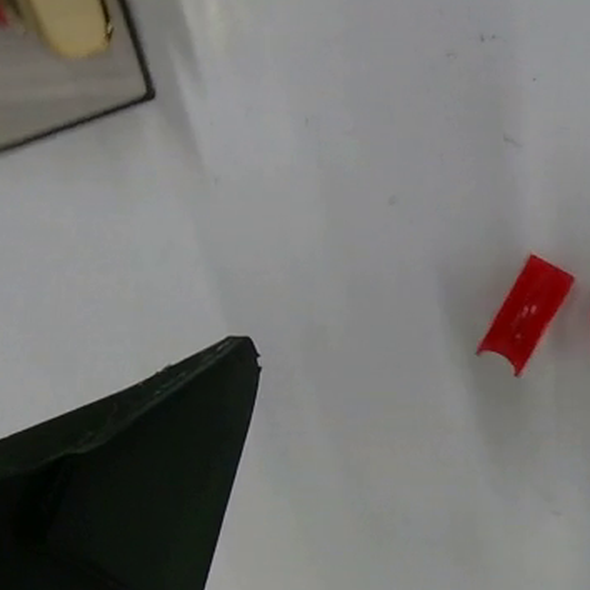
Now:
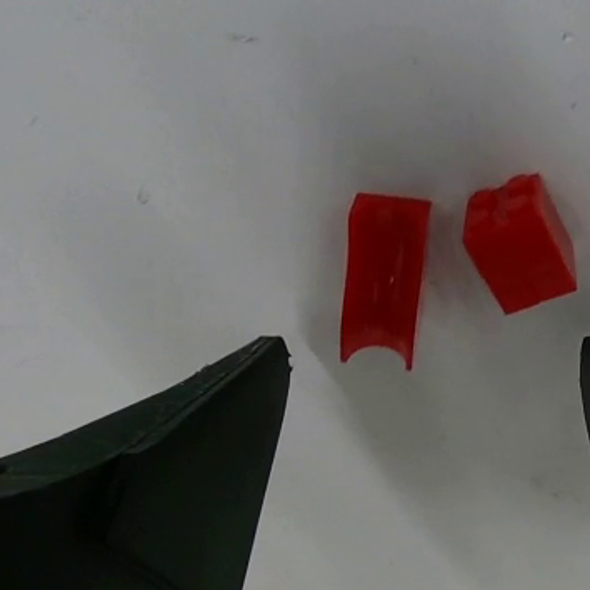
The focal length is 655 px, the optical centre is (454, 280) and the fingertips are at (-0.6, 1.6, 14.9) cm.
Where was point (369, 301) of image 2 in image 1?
[510, 323]
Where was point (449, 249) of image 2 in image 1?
[575, 311]
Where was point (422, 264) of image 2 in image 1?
[554, 313]
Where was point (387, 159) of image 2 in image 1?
[560, 241]
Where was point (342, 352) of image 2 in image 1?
[479, 348]
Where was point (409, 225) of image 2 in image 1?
[555, 286]
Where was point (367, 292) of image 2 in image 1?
[511, 316]
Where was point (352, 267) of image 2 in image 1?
[509, 298]
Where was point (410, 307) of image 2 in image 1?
[534, 336]
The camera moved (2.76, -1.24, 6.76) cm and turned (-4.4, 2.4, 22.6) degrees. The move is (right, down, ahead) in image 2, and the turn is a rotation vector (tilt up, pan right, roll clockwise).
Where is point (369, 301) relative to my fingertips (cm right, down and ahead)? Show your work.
Same point in image 1: (510, 323)
Lens distortion: small
Without the rotation = (510, 323) rotated by (4.4, -2.4, -22.6) degrees = (485, 254)
Parallax in x = 485 - 369 = 116 px
Pixels from centre = 485 - 454 = 31 px
Depth = (focal length · move right - pixels from centre · move ahead) / parallax = (655 · 2.76 - 31 · 6.76) / 116 = (1807.8 - 209.56) / 116 = 1598.24 / 116 = 13.8 cm
Right of the camera = (x - centre x) · depth / focal length = (369 - 454) · 13.8 / 655 = -1.8 cm
Down from the camera = (y - centre y) · depth / focal length = (301 - 280) · 13.8 / 655 = 0.4 cm
From the fingertips = (right, down, depth) - fingertips = (-1.8, 0.4, 13.8) - (-0.6, 1.6, 14.9) = (-1.2, -1.2, -1.1) cm
Between the fingers? maybe
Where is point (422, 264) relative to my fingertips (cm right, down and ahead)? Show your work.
Same point in image 1: (554, 313)
Lens distortion: small
Without the rotation = (554, 313) rotated by (4.4, -2.4, -22.6) degrees = (522, 228)
Parallax in x = 522 - 422 = 100 px
Pixels from centre = 522 - 454 = 68 px
Depth = (focal length · move right - pixels from centre · move ahead) / parallax = (655 · 2.76 - 68 · 6.76) / 100 = (1807.8 - 459.68) / 100 = 1348.12 / 100 = 13.5 cm
Right of the camera = (x - centre x) · depth / focal length = (422 - 454) · 13.5 / 655 = -0.7 cm
Down from the camera = (y - centre y) · depth / focal length = (264 - 280) · 13.5 / 655 = -0.3 cm
From the fingertips = (right, down, depth) - fingertips = (-0.7, -0.3, 13.5) - (-0.6, 1.6, 14.9) = (-0.1, -1.9, -1.4) cm
Between the fingers? no
